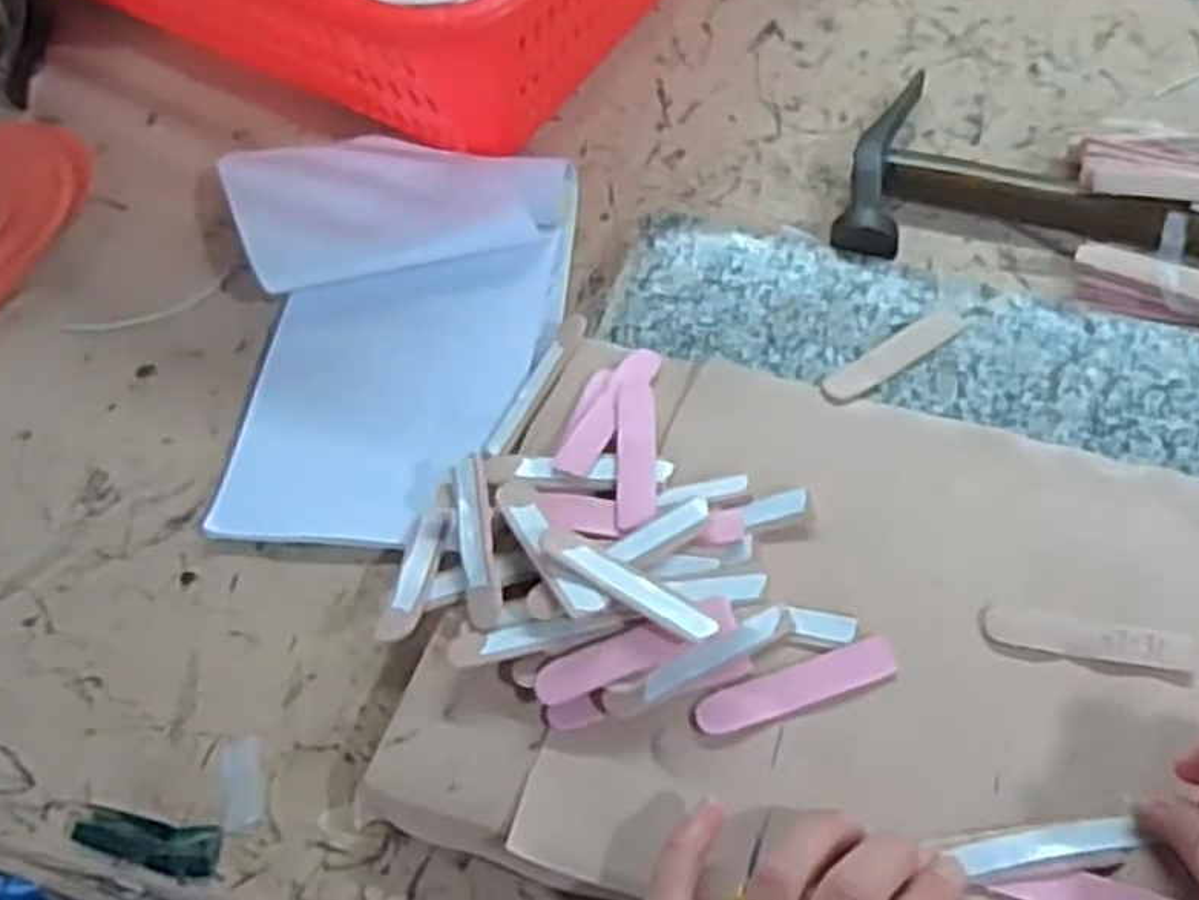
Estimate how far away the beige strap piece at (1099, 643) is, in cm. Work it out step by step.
Endpoints: (980, 625), (1194, 659)
Real span: about 8.5 cm
Span in pixels = sqrt((1194 - 980)^2 + (659 - 625)^2) = 217 px
Focal length: about 1110 px
Depth = focal length * real span / span in pixels = 1110 * 8.5 / 217 = 43.5 cm
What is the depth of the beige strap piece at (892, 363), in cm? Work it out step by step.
Endpoints: (827, 399), (960, 313)
Real span: about 7.3 cm
Span in pixels = sqrt((960 - 827)^2 + (399 - 313)^2) = 158 px
Depth = focal length * real span / span in pixels = 1110 * 7.3 / 158 = 51.3 cm
